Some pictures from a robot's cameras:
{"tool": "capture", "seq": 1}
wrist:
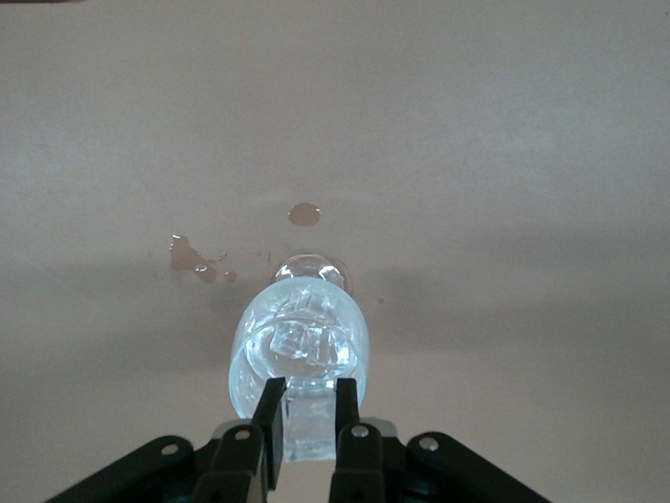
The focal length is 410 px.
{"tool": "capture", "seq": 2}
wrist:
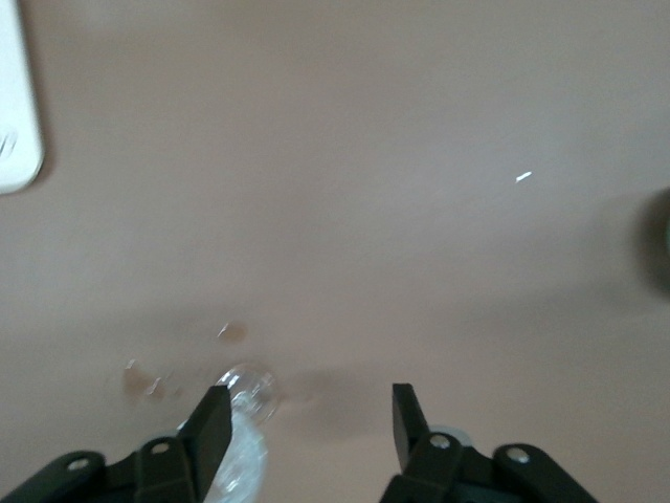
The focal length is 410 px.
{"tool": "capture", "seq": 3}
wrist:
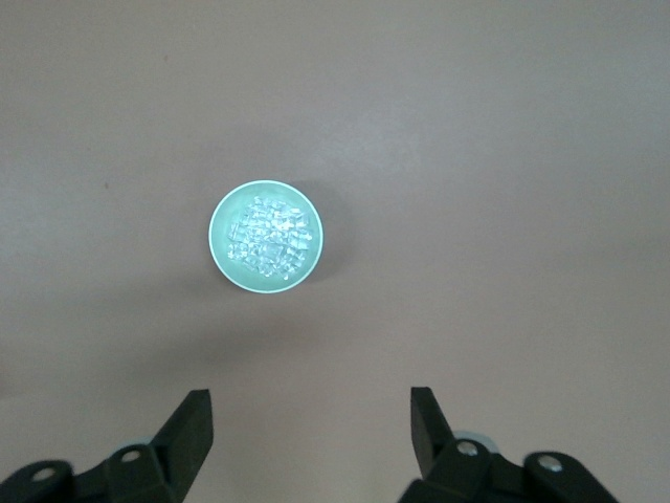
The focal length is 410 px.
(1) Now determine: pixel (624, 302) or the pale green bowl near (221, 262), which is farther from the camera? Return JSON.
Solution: {"value": "pixel (624, 302)"}
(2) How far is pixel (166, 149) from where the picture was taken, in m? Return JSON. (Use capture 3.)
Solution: {"value_m": 0.511}
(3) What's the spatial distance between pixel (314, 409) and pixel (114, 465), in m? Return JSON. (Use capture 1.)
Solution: {"value_m": 0.080}
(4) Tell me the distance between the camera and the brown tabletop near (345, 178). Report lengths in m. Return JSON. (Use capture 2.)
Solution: {"value_m": 0.438}
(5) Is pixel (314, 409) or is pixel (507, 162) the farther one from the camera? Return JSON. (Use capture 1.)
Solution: {"value": "pixel (507, 162)"}
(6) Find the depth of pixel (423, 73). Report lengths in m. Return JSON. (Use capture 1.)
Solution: {"value_m": 0.361}
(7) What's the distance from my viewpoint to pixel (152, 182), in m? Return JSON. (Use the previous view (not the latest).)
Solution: {"value_m": 0.432}
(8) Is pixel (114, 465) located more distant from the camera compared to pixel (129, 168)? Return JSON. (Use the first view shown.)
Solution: {"value": false}
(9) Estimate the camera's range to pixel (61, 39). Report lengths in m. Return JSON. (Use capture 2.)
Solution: {"value_m": 0.424}
